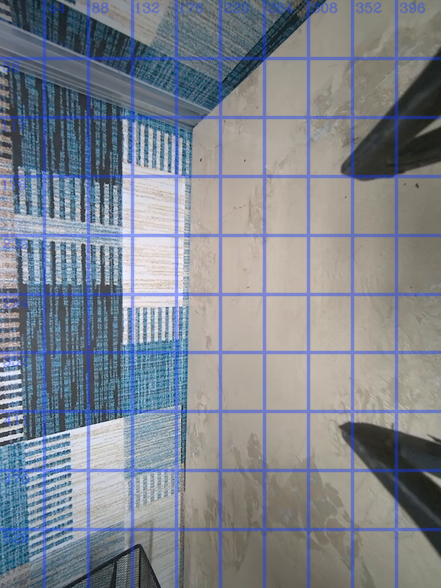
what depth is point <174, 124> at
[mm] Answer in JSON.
{"value_mm": 466}

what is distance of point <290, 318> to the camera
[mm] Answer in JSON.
{"value_mm": 274}

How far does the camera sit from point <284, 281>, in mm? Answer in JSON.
{"value_mm": 281}

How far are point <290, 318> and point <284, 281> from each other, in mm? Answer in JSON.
{"value_mm": 42}

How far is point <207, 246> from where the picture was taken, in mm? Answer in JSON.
{"value_mm": 415}

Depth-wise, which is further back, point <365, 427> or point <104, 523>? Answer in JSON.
{"value": "point <104, 523>"}

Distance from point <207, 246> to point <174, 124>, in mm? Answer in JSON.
{"value_mm": 247}

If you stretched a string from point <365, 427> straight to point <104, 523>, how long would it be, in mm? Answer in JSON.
{"value_mm": 589}

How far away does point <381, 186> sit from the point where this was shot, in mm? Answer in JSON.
{"value_mm": 202}

